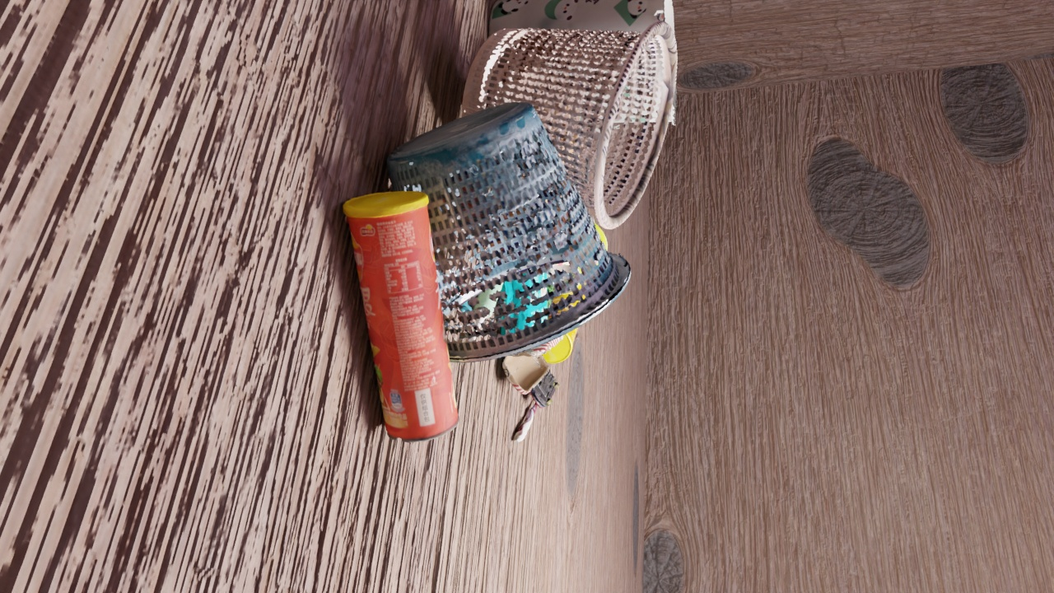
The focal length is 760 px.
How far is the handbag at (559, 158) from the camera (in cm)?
105.8
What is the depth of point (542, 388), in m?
1.206
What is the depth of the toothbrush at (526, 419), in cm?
119.7
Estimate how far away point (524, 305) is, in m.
1.082
